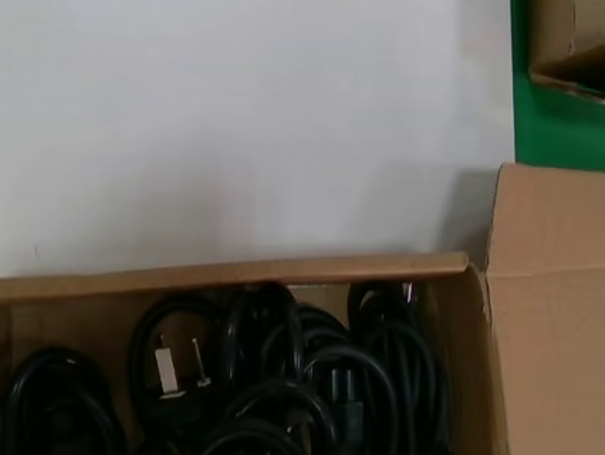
3D dist the spot at pixel (351, 351) to the spot at pixel (318, 322) ... 1.8 centimetres
distance camera to the spot at pixel (521, 330) ... 22.7 centimetres
which nearer the spot at pixel (318, 243) or the spot at pixel (22, 194) ... The spot at pixel (22, 194)
the spot at pixel (318, 322) depth value ... 22.6 centimetres
the spot at pixel (311, 59) vs the spot at pixel (324, 360) closest ... The spot at pixel (324, 360)
